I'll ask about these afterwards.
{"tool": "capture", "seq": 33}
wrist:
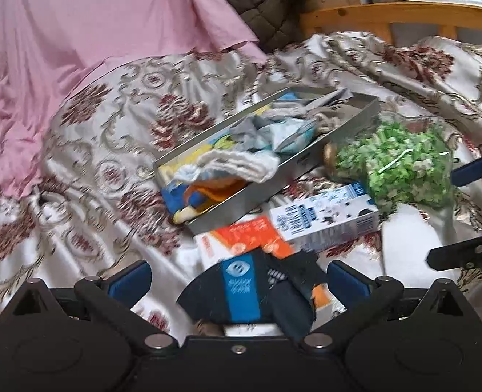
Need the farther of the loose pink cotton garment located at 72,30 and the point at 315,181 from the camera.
loose pink cotton garment located at 72,30
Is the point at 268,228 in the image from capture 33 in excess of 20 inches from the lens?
No.
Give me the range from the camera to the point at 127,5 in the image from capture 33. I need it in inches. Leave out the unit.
32.0
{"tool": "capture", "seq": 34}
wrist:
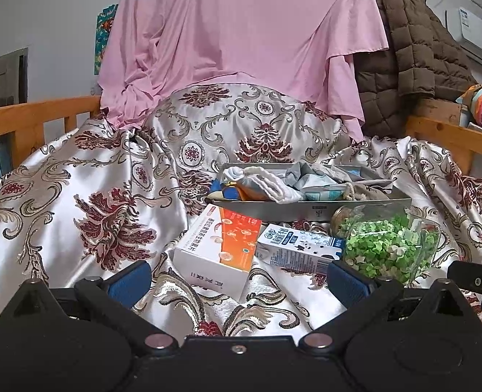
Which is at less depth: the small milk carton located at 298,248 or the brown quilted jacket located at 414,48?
small milk carton
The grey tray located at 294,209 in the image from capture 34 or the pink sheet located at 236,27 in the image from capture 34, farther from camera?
pink sheet
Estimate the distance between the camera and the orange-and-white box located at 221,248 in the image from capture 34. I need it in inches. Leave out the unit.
11.0
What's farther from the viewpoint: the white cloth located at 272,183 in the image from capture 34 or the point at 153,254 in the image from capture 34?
white cloth located at 272,183 in the image from capture 34
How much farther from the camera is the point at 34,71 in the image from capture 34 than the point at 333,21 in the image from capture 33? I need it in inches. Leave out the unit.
16.6
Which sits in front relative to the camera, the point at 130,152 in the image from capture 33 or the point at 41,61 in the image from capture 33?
point at 130,152 in the image from capture 33
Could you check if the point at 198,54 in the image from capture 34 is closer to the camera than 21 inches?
No.
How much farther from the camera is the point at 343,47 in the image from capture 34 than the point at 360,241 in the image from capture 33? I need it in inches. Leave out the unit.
23.8
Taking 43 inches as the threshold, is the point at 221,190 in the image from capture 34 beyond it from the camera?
No.
